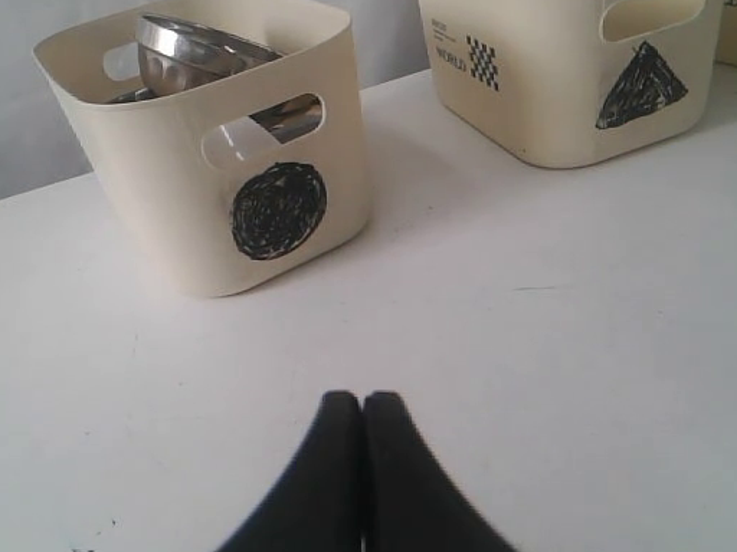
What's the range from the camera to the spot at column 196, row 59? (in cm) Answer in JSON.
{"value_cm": 43.7}
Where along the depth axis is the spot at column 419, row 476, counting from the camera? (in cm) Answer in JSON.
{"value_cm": 8.9}
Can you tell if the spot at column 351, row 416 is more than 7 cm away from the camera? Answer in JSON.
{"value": true}
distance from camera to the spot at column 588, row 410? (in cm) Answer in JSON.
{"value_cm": 33.7}
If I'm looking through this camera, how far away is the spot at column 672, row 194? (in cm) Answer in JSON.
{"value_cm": 48.1}
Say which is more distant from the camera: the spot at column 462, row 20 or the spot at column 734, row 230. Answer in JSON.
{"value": "spot at column 462, row 20"}
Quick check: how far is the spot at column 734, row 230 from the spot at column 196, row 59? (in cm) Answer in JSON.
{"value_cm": 34.6}
